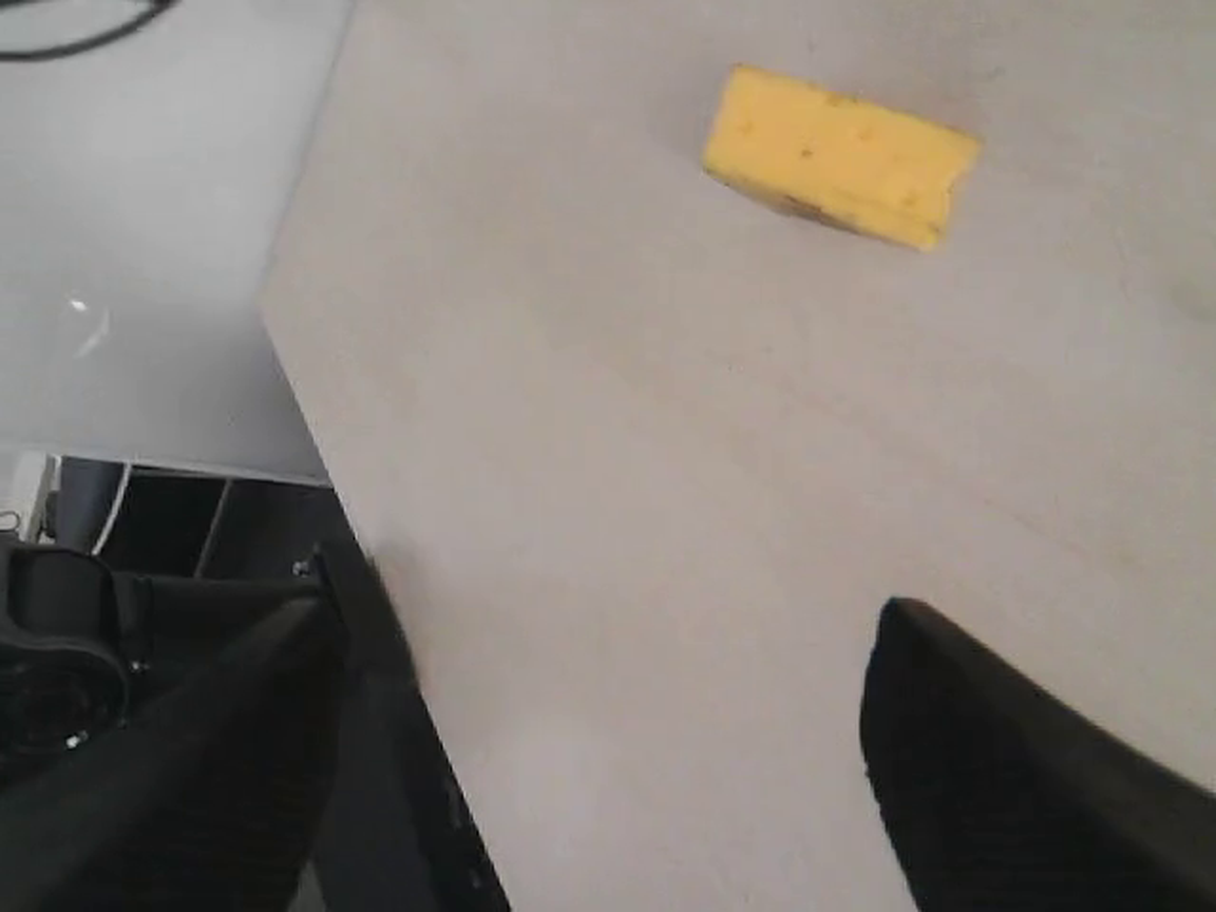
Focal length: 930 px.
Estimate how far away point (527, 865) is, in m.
0.368
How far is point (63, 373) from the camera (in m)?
0.711
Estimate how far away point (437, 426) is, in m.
0.521
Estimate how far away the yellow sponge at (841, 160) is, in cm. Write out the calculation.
Physical span ≈ 7.5 cm
Edge pixels: (712, 120), (952, 194)
Apparent span = √((952 − 712)² + (194 − 120)²) = 251 px
Depth = focal length × physical span ÷ apparent span = 930 × 7.5 ÷ 251 = 27.8 cm
